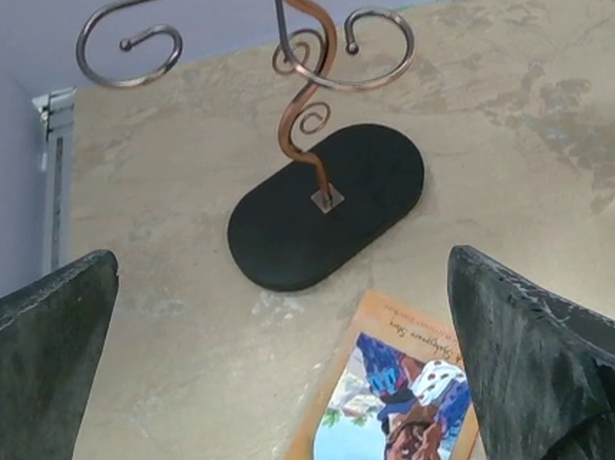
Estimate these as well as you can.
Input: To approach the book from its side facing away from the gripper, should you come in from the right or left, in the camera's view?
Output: right
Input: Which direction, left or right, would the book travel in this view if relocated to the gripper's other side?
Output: left
